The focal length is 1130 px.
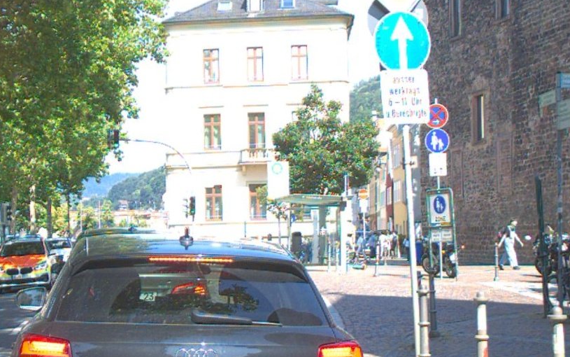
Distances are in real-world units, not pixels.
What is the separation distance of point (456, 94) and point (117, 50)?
19757 millimetres

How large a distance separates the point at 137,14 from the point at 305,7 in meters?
31.8

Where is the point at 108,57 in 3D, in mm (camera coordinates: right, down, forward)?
(-6121, -4036, 39135)

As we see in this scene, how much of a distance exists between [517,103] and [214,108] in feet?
86.5

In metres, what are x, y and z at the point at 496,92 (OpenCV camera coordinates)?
(8.72, -3.38, 48.60)

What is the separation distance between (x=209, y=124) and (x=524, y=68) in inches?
1069

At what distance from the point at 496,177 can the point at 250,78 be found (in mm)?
24425

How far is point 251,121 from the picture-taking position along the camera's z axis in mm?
69446

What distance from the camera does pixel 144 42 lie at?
3898 centimetres

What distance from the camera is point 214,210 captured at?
69.1 m

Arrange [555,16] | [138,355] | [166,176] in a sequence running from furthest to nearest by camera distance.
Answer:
[166,176] → [555,16] → [138,355]

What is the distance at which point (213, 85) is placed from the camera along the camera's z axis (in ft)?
227

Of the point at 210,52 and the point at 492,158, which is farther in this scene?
the point at 210,52

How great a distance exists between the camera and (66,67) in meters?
35.4

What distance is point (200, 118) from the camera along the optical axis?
6925 cm

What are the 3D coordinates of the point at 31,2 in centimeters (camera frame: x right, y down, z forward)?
(-749, -499, 3316)

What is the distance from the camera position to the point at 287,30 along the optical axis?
69.5 meters

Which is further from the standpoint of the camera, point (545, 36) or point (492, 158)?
point (492, 158)

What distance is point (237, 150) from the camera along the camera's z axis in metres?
69.2

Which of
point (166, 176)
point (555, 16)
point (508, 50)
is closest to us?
point (555, 16)

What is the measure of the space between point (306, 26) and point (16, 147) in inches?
754

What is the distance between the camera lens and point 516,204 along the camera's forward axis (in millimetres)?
46713
